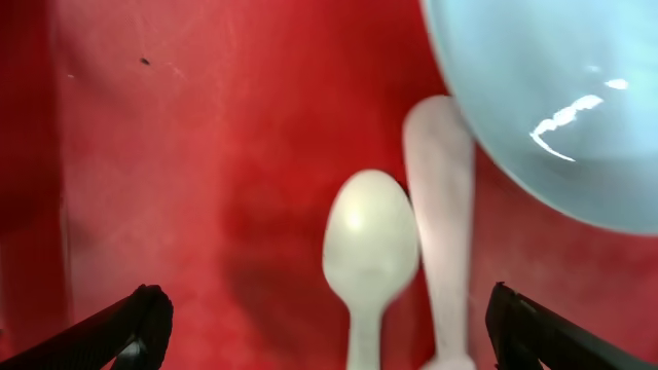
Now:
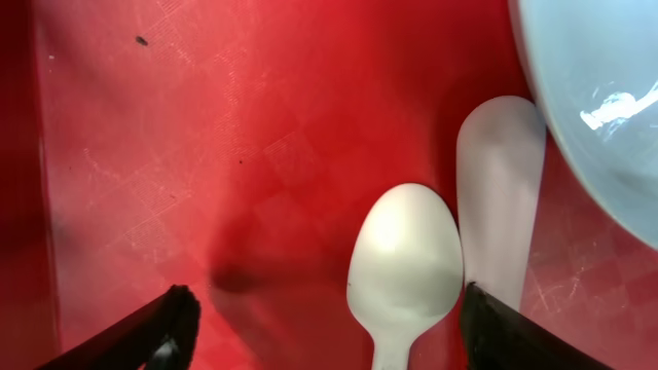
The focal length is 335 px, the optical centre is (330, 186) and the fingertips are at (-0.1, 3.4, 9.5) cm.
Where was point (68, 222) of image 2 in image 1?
[81, 216]
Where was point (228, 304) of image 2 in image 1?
[223, 284]
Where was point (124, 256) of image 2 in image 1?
[129, 244]
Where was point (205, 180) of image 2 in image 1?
[198, 173]
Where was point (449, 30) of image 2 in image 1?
[388, 44]
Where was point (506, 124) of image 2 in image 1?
[438, 118]
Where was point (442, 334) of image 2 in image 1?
[407, 300]
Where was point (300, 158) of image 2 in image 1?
[277, 152]
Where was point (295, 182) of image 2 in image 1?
[274, 172]
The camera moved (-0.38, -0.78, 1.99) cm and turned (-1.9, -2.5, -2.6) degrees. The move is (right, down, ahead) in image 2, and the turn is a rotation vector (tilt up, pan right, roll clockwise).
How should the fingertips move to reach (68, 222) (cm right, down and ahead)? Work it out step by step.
Same point in image 1: (81, 216)
Lens distortion: small
Corrected for the turn = (81, 216) rotated by (1.9, 2.5, 2.6) degrees = (103, 193)
Parallax in x = 103 - 68 = 35 px
Pixels from centre = 103 - 330 = -227 px
Depth = (focal length * move right - pixels from centre * move ahead) / parallax = (335 * (-0.38) - (-227) * 1.99) / 35 = (-127.3 - (-451.73)) / 35 = 324.43 / 35 = 9.3 cm
Right of the camera = (x - centre x) * depth / focal length = (68 - 330) * 9.3 / 335 = -7.3 cm
Down from the camera = (y - centre y) * depth / focal length = (222 - 186) * 9.3 / 335 = 1.0 cm
From the fingertips = (right, down, depth) - fingertips = (-7.3, 1.0, 9.3) - (-0.1, 3.4, 9.5) = (-7.2, -2.4, -0.2) cm
Between the fingers? no
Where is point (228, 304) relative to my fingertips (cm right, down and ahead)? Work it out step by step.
Same point in image 1: (223, 284)
Lens distortion: small
Corrected for the turn = (223, 284) rotated by (1.9, 2.5, 2.6) degrees = (236, 266)
Parallax in y = 266 - 304 = -38 px
Pixels from centre = 266 - 186 = 80 px
Depth = (focal length * move down - pixels from centre * move ahead) / parallax = (335 * (-0.78) - 80 * 1.99) / (-38) = (-261.3 - 159.2) / (-38) = -420.5 / (-38) = 11.1 cm
Right of the camera = (x - centre x) * depth / focal length = (228 - 330) * 11.1 / 335 = -3.4 cm
Down from the camera = (y - centre y) * depth / focal length = (304 - 186) * 11.1 / 335 = 3.9 cm
From the fingertips = (right, down, depth) - fingertips = (-3.4, 3.9, 11.1) - (-0.1, 3.4, 9.5) = (-3.3, 0.5, 1.6) cm
Between the fingers? maybe
